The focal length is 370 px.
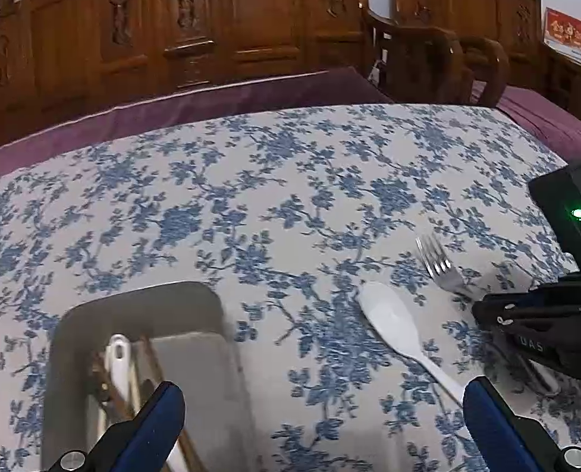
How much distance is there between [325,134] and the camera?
1.676 feet

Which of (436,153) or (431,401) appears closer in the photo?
(431,401)

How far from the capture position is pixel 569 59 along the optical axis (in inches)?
39.64

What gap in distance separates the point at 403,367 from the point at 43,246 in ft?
1.297

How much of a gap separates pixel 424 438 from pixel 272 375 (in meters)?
0.109

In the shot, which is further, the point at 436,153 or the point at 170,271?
the point at 436,153

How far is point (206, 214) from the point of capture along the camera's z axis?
1.226 ft

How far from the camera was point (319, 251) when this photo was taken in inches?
12.80

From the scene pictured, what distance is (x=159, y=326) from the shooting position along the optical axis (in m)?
0.248

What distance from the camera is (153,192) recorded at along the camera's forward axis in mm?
415

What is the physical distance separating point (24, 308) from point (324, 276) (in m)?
0.294

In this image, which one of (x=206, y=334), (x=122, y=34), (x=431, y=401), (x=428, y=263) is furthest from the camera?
(x=122, y=34)

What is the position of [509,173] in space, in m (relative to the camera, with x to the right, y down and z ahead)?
(0.298, -0.095, 0.437)

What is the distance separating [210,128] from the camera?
547 millimetres

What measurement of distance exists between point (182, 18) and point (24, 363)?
1.117 m

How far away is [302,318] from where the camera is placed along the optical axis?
27.1 cm

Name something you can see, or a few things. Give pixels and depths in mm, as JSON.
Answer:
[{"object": "purple cushion", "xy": [99, 128], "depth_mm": 914}, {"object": "red card", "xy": [567, 28], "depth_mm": 1096}, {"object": "carved wooden bench", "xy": [219, 15], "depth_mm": 1018}, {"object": "worktop", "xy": [265, 210], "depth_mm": 376}]

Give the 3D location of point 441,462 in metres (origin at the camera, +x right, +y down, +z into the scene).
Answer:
(0.091, 0.137, 0.178)
